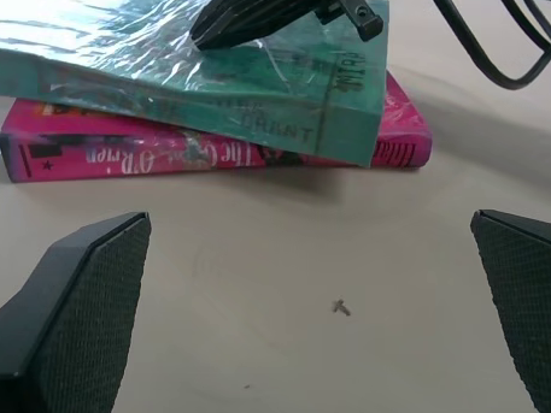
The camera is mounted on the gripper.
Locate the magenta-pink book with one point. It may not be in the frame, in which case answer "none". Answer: column 210, row 155
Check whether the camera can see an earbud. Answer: No
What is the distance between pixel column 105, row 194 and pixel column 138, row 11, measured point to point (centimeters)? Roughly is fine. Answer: Approximately 12 cm
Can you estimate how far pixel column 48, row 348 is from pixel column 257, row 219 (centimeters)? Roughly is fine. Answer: Approximately 16 cm
